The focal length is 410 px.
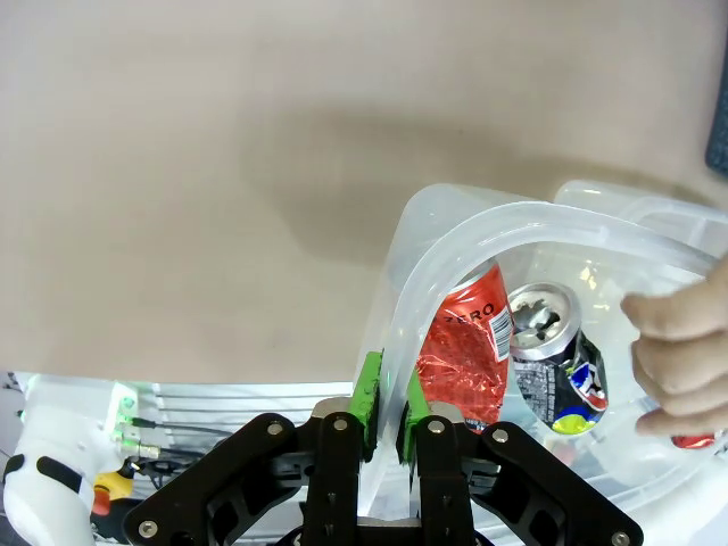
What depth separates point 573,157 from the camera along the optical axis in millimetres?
313

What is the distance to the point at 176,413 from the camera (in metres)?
0.54

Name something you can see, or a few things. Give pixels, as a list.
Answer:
- red can (469, 347)
- blue can (560, 366)

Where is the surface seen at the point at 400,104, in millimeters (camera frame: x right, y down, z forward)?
(25, -120, 265)

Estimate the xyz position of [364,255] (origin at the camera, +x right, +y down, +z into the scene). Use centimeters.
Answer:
(0.0, -1.9, 32.1)

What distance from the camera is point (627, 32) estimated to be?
25.8cm

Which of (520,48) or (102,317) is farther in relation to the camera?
(102,317)

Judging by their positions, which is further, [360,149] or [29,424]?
[29,424]

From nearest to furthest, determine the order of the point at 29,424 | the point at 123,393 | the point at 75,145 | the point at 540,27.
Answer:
the point at 75,145 < the point at 540,27 < the point at 29,424 < the point at 123,393

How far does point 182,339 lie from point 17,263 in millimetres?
162

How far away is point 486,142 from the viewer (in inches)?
11.49

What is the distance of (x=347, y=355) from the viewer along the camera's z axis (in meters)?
0.37

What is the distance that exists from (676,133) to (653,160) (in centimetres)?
4.6

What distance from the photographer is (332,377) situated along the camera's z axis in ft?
1.25

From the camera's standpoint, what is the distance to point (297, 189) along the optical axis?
0.28 metres

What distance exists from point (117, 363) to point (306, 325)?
0.18m

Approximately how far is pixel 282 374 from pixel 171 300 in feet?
0.41

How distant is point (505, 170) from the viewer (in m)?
0.31
